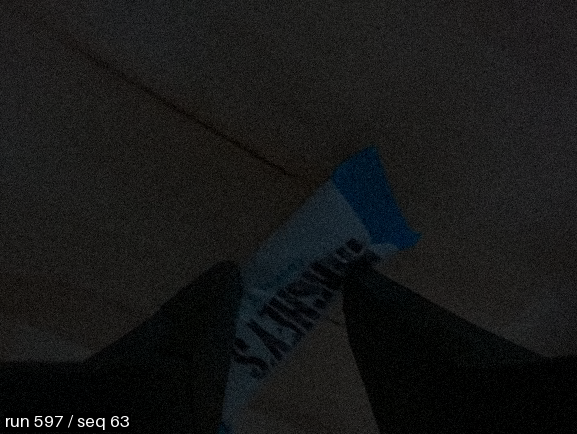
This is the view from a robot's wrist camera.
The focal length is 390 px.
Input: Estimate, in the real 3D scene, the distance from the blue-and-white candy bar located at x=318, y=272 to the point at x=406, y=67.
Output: Approximately 52 millimetres.
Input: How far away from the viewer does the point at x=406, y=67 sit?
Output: 91 millimetres.
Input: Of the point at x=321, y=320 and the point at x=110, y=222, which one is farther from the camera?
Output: The point at x=321, y=320 is further.
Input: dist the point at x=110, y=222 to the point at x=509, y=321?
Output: 124 millimetres
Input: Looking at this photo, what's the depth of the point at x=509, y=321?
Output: The point at x=509, y=321 sits about 127 millimetres away.
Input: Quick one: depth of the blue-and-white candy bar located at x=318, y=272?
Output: 100 millimetres, roughly.
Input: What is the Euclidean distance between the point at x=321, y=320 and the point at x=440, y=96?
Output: That's roughly 71 millimetres.
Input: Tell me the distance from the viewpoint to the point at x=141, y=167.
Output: The point at x=141, y=167 sits about 96 millimetres away.
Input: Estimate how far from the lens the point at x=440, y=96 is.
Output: Estimated at 94 millimetres.
